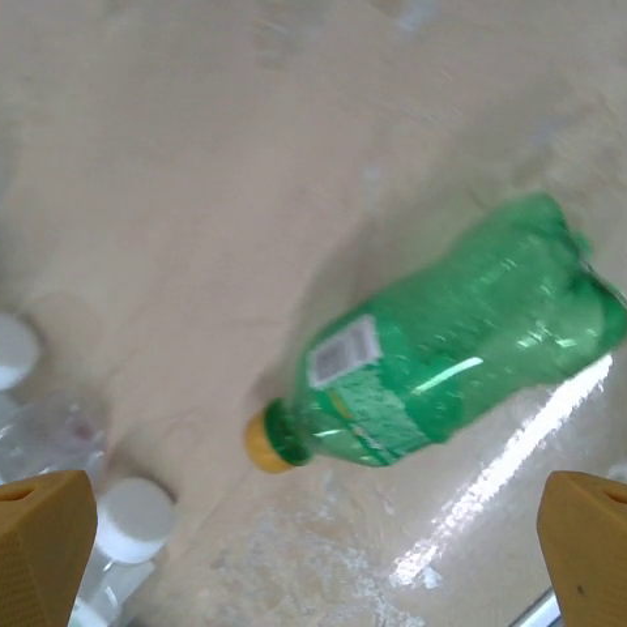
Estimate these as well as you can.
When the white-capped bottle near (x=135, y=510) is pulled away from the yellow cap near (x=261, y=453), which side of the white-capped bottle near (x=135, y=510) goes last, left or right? right
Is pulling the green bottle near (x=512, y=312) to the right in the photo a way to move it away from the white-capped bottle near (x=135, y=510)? yes
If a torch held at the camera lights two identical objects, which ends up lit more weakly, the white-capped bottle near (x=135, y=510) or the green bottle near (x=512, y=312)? the white-capped bottle
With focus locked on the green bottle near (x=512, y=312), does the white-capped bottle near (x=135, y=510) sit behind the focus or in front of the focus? behind the focus
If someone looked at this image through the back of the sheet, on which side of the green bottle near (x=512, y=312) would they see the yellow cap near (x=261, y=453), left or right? right
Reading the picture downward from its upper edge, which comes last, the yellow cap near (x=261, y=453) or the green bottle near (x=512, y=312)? the yellow cap
